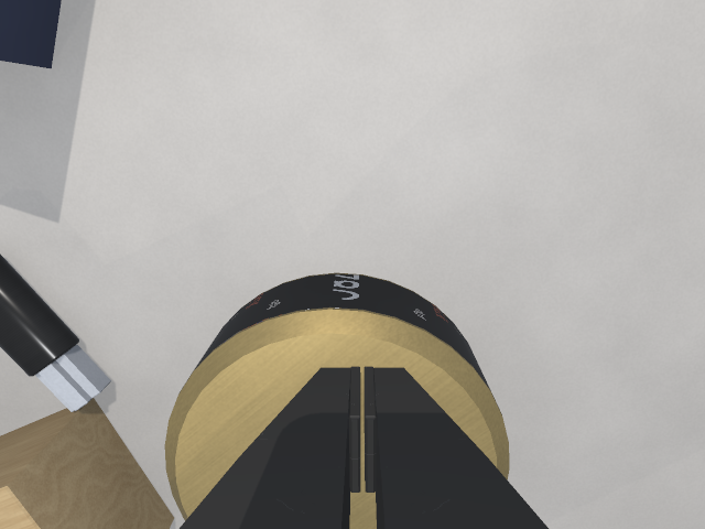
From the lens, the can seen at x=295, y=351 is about 108 mm away.
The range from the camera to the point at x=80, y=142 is 131 mm.
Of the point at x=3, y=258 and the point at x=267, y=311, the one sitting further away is the point at x=3, y=258.
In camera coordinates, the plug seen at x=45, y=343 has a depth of 136 mm.
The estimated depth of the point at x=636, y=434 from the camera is 153 mm.
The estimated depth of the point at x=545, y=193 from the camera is 132 mm.
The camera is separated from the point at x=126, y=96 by 127 mm.
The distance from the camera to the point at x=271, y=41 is 123 mm.
